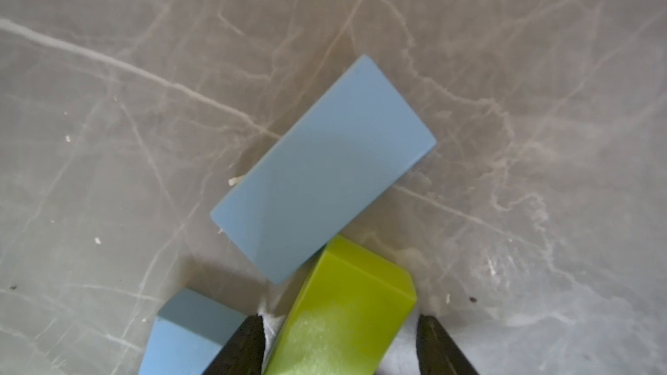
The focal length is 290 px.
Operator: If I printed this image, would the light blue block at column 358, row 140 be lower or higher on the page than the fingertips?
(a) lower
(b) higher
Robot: (b)
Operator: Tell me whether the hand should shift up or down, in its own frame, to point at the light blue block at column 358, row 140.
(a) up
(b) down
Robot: (a)
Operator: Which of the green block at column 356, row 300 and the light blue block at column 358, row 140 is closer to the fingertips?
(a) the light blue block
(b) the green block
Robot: (b)
